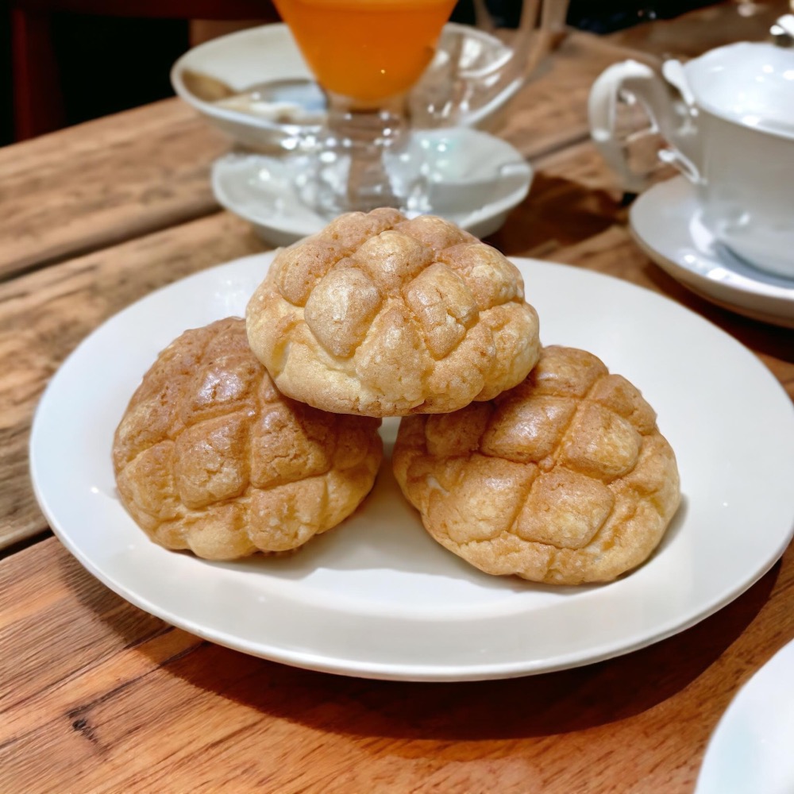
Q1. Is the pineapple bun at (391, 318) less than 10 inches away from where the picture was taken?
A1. no

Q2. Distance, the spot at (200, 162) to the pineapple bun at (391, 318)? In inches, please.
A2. 10.6

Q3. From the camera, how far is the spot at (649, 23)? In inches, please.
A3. 28.5

